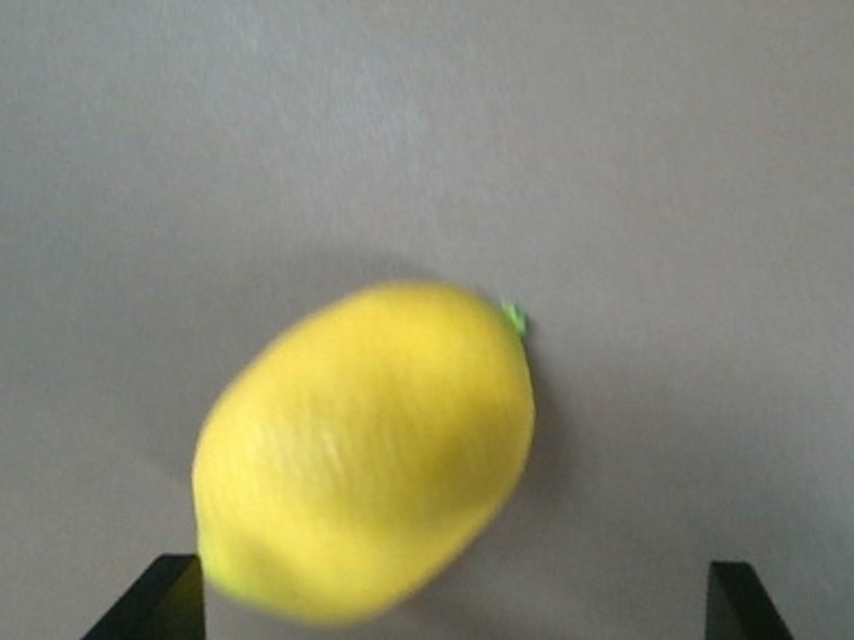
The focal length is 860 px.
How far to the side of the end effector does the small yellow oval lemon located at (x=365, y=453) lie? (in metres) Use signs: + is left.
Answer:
0.020
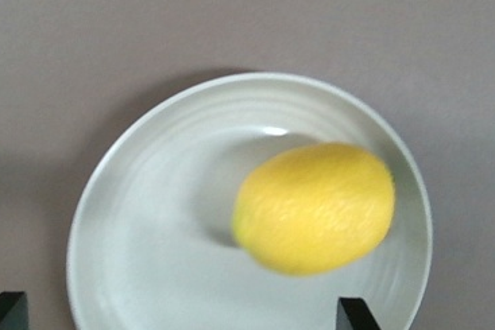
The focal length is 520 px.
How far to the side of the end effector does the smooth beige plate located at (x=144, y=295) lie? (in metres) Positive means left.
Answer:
0.028
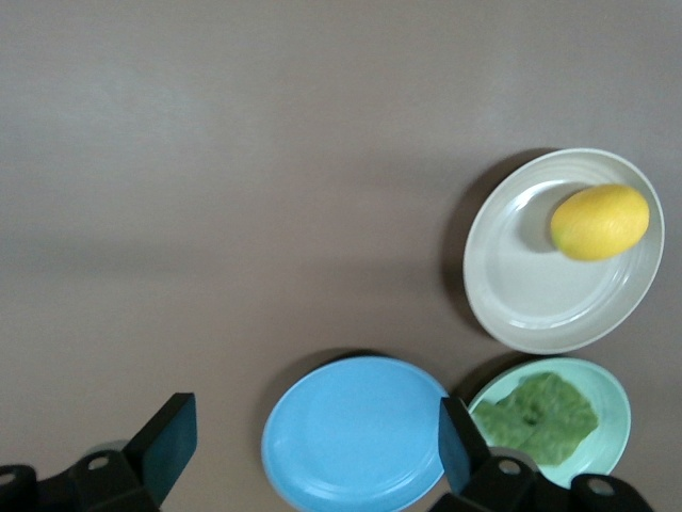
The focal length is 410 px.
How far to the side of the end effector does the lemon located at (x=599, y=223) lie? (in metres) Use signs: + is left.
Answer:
-0.220
